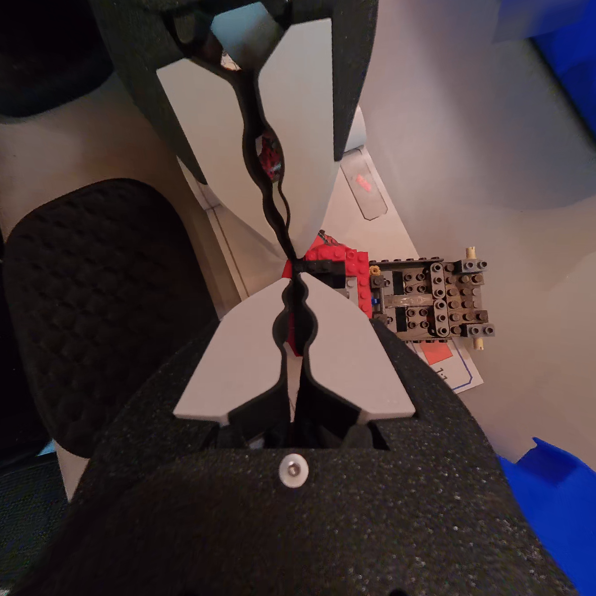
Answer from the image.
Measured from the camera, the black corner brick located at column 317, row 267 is 149 mm away.
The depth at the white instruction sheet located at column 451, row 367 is 167 mm.
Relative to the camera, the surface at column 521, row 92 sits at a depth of 184 mm.
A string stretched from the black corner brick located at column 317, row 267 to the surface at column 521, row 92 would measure 205 mm.
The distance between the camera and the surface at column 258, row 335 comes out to 88 mm.
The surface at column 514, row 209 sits 176 mm from the camera.
